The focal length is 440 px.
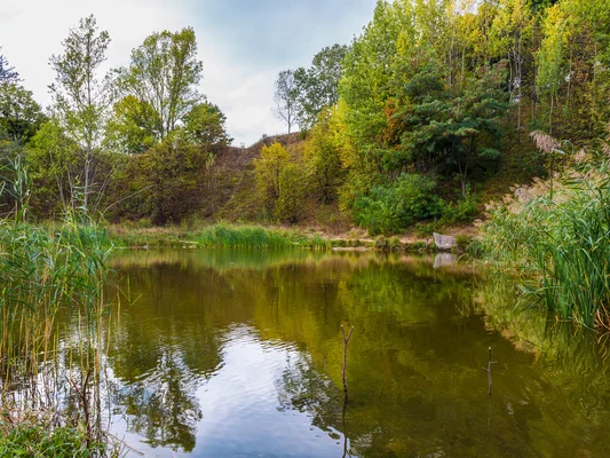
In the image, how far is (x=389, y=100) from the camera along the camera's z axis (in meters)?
25.8

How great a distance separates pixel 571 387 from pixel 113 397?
3946mm

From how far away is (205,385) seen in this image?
4.03 meters

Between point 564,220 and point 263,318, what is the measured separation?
447 cm

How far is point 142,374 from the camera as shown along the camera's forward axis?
425 cm

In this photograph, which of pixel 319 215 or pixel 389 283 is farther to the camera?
pixel 319 215

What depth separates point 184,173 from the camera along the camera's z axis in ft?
101

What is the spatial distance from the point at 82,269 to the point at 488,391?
360cm

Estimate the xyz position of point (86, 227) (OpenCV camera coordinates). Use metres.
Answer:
(-1.91, -0.02, 3.89)

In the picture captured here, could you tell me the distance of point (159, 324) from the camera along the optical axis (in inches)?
250

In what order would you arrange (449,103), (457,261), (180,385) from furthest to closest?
(449,103)
(457,261)
(180,385)

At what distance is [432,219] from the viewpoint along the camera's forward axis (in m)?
24.0

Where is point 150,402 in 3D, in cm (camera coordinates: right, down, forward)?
(-126, 141, 362)

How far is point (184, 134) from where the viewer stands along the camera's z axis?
33.1m

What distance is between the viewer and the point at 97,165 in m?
23.3

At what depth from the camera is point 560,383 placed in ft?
13.0

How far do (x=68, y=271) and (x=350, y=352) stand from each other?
3017mm

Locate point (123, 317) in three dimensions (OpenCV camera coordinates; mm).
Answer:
(-2765, 1349, 6763)

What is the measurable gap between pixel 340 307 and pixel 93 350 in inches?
167

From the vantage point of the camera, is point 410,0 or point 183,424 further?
point 410,0

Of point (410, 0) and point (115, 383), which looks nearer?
point (115, 383)

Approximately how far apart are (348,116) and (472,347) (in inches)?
899

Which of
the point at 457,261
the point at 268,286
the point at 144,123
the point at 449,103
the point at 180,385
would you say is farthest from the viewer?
the point at 144,123
